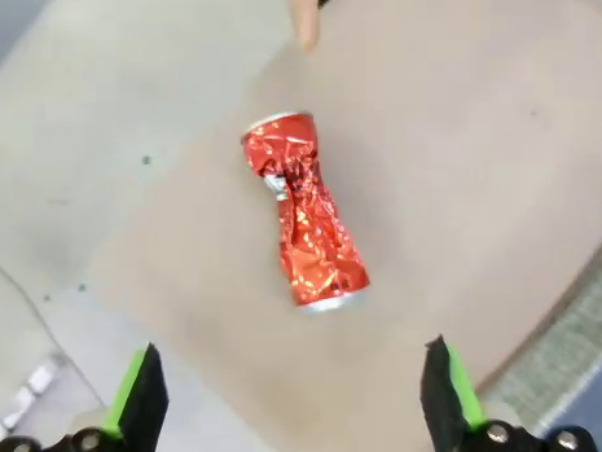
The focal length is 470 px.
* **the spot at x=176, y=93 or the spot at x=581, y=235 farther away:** The spot at x=176, y=93.
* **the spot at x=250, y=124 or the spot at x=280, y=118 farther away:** The spot at x=250, y=124.
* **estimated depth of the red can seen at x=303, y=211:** 29.7 cm.
